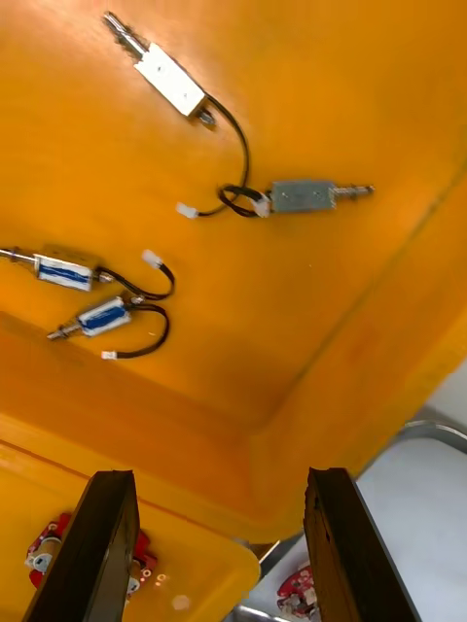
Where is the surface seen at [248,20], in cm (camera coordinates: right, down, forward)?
(1.1, -12.6, 16.9)

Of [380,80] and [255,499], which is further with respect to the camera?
[255,499]

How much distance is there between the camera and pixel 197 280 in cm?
21.5

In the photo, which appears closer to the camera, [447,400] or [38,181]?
[38,181]

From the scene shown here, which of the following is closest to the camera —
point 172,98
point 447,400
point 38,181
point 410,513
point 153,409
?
point 172,98

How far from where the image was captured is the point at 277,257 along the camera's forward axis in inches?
8.27

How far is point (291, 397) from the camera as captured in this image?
0.24 m

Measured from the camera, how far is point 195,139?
18.7 cm

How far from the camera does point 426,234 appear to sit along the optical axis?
0.20 metres

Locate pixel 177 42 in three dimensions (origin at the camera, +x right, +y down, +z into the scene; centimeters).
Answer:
(-2.1, -11.8, 17.2)

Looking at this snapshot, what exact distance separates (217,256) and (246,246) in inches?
0.66

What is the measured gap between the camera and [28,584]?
1.010ft

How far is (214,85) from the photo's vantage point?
178 millimetres

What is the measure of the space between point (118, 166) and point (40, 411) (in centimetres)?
12.6

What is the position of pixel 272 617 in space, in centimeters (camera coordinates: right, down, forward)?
(4.2, 27.1, 32.4)

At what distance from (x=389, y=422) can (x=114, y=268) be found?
0.16 m

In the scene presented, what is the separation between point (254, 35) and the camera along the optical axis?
0.562ft

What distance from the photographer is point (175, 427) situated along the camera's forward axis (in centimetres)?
22.1

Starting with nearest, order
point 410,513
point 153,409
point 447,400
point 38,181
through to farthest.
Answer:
point 38,181, point 153,409, point 447,400, point 410,513

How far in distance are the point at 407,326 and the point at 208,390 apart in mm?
123

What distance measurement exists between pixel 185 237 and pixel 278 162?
6.1cm

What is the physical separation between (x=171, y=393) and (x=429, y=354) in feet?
0.49

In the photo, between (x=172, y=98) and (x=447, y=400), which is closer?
(x=172, y=98)
